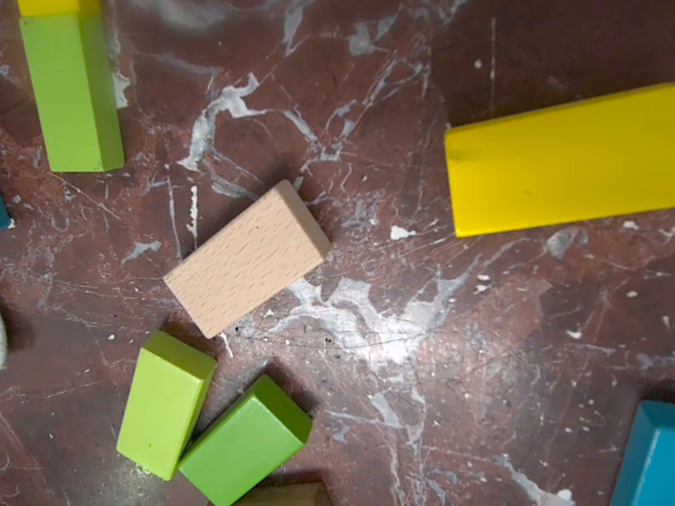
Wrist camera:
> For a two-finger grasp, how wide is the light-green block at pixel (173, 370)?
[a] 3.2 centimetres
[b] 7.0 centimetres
a
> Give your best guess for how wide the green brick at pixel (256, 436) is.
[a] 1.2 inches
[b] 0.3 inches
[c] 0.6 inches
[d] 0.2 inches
a
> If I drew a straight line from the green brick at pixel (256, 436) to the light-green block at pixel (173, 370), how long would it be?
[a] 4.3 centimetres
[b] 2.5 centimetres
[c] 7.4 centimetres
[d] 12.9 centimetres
a
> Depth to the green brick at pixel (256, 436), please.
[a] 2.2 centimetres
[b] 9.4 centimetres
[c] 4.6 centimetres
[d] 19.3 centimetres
d
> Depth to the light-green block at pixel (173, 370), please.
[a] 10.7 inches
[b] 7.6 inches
b
